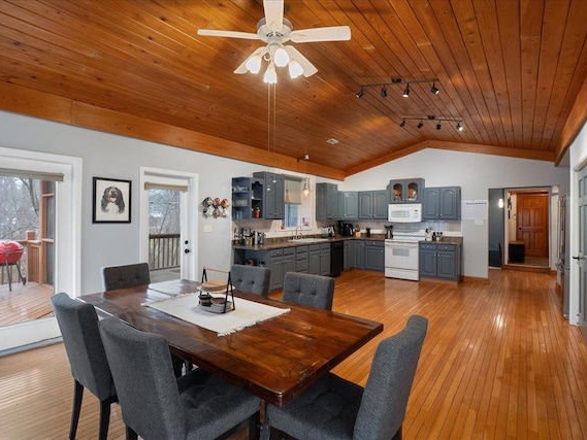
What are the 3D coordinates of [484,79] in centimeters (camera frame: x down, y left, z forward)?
(-149, -202, 348)

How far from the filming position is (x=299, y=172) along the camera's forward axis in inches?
279

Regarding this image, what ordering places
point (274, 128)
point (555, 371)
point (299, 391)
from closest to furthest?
point (299, 391), point (555, 371), point (274, 128)

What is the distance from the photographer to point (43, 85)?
3.09m

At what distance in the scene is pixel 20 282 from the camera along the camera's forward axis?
331cm

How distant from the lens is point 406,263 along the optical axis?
7.08 m

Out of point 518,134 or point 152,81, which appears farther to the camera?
point 518,134

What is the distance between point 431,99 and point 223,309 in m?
3.99

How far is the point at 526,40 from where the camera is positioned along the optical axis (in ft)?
8.41

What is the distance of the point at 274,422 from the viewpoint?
157 cm

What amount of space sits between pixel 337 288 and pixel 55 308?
5103 millimetres

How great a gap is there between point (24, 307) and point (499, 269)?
985cm

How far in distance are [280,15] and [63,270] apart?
3.45 m

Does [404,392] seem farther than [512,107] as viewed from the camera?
No

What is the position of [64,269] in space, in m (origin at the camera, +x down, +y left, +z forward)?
(0.55, 2.56, 3.53)

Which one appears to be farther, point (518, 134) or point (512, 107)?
point (518, 134)

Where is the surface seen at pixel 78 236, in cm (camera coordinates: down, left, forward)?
(18, 241, 354)

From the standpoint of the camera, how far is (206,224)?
5.08 m

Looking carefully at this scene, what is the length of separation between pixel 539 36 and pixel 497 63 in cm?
57

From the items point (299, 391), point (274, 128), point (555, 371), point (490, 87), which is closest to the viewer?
point (299, 391)

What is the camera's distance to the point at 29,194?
3.31 m

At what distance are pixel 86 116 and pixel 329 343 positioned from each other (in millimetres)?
3594

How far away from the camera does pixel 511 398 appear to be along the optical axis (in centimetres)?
257
